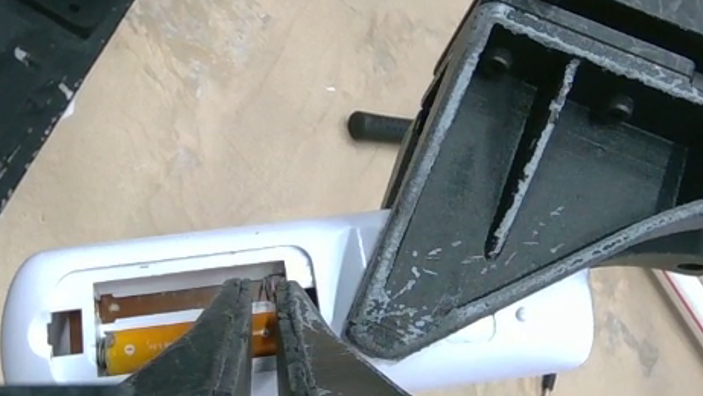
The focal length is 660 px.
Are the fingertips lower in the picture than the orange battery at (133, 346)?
No
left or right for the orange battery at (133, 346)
Left
